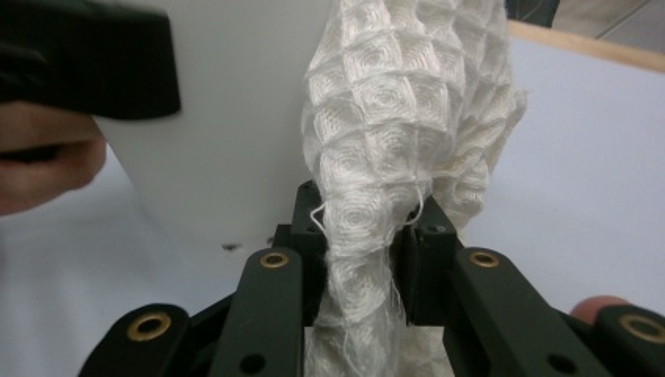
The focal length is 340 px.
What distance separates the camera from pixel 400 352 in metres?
0.091

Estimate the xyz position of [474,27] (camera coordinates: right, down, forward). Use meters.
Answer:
(0.034, -0.038, 0.081)

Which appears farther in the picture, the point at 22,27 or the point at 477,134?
the point at 477,134

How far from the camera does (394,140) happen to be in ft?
0.238

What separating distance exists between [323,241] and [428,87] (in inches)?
1.62

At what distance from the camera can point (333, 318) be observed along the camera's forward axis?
7.8 cm

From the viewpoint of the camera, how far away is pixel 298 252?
7.8cm

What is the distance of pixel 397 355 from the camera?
86 mm

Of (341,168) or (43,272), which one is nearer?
(341,168)

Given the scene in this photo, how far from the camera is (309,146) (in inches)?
3.28

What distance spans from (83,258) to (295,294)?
21.0cm

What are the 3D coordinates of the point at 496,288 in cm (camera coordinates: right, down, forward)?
(3.1, 1.9, 6.3)

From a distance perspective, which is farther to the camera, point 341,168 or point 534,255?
point 534,255

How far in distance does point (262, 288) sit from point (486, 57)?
78 mm

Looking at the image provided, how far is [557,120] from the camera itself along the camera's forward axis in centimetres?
26.2

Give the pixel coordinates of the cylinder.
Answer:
[226, 118]

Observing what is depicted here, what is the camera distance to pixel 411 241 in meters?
0.078

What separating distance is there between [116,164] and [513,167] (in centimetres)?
30.0
